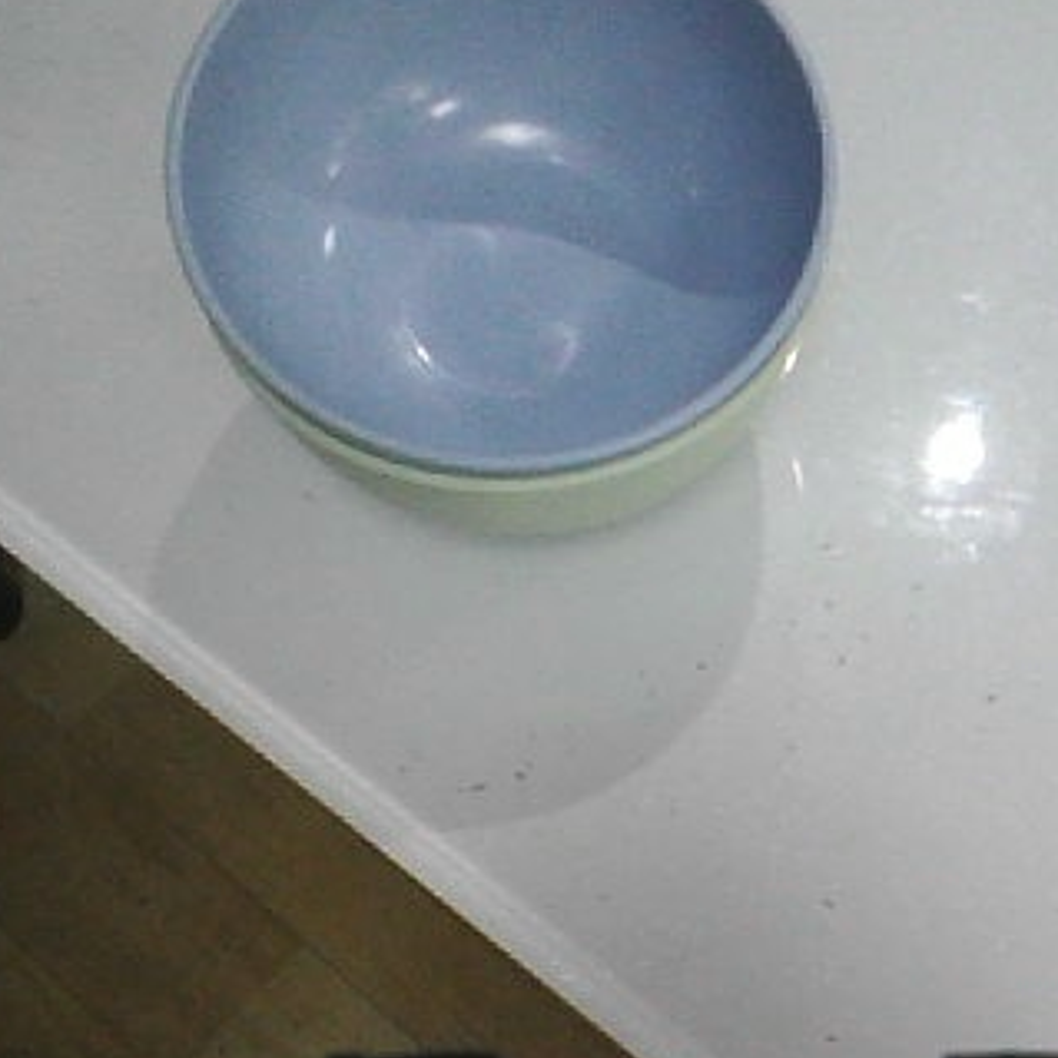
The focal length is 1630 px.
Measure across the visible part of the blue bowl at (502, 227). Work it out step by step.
Real size ≈ 13.1 cm
Edge pixels: (174, 228), (824, 228)
Apparent size = 824 − 174 = 650 px
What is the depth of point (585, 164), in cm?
39.2
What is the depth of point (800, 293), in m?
0.328
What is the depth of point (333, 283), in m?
0.381
